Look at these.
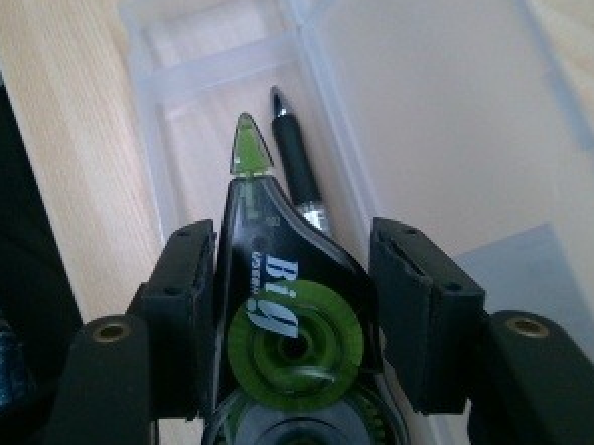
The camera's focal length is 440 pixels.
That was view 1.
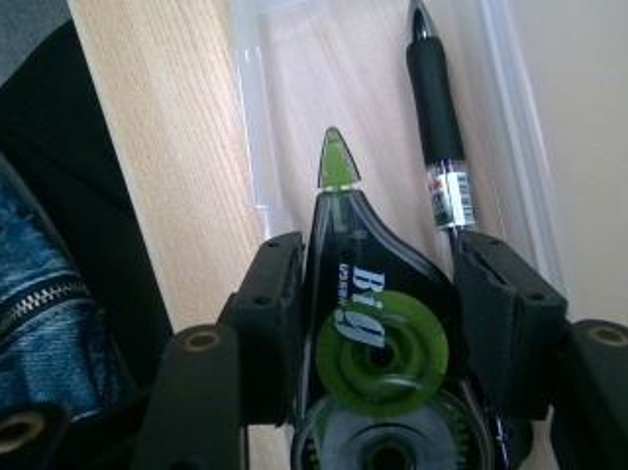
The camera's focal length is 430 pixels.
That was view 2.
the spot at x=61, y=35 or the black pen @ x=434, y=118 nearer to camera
the black pen @ x=434, y=118
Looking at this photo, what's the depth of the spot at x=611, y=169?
4.6 inches
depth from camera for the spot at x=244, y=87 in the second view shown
5.8 inches
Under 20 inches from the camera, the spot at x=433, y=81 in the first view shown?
yes
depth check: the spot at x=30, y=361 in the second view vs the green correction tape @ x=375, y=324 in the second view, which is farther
the spot at x=30, y=361 in the second view
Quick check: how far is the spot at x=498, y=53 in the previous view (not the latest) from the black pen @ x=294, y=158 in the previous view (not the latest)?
3.8 inches
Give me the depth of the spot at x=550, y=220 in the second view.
4.7 inches
